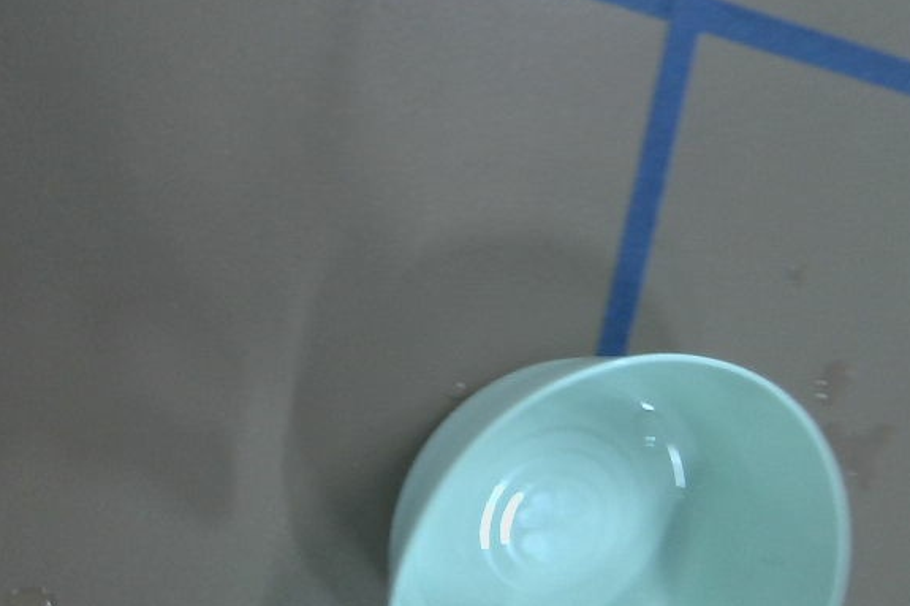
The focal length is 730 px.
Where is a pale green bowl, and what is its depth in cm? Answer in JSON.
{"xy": [602, 505], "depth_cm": 20.7}
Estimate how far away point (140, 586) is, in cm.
17.9
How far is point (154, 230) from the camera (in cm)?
17.0
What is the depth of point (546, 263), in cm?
19.6
